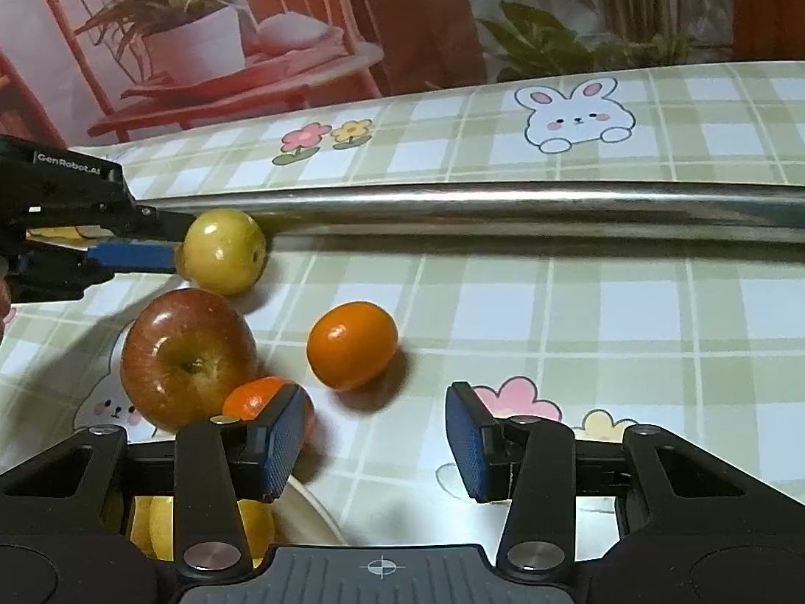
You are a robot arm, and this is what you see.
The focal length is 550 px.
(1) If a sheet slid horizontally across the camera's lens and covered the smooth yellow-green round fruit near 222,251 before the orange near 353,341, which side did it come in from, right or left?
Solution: left
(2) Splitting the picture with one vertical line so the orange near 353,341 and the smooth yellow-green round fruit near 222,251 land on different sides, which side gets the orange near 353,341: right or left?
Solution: right
